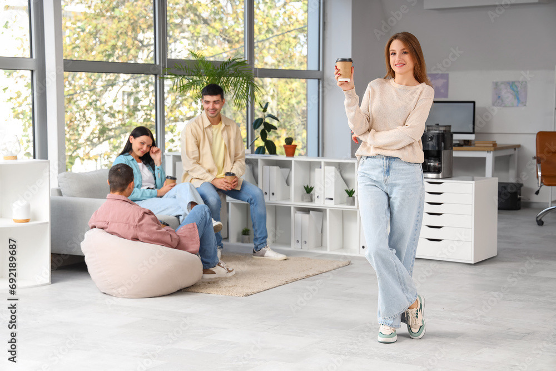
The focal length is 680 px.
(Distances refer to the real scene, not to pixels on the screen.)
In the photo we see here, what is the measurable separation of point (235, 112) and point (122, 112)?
5.42 feet

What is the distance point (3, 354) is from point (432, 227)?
3.38 m

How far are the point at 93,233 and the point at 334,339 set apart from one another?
1611mm

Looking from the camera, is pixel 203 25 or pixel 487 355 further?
pixel 203 25

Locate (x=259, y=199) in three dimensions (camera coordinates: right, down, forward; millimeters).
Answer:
(-146, 112, 5473)

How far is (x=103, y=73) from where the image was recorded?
19.8 feet

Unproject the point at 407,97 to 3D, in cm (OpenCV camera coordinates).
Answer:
(60, -41, 315)

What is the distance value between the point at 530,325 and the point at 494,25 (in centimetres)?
615

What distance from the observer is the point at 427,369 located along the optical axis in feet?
9.31

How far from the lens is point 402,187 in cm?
309

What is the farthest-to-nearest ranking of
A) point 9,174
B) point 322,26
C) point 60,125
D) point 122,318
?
point 322,26 > point 60,125 > point 9,174 > point 122,318

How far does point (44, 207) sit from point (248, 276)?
4.72 feet

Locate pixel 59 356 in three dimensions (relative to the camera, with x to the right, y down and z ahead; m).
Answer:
(-0.97, 0.76, 3.01)

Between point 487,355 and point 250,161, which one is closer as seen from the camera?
point 487,355

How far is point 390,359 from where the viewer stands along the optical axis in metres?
2.98

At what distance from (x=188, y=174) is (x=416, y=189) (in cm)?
269

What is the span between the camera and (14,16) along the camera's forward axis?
5.34m

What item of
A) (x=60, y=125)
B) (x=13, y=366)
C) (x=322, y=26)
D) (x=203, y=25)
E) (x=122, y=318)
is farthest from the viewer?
(x=322, y=26)

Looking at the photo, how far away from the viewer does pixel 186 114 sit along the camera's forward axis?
22.4 ft

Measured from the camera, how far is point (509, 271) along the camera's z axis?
16.2ft

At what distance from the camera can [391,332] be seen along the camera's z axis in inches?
126

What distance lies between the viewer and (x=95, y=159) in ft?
19.7

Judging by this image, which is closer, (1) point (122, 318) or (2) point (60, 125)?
(1) point (122, 318)
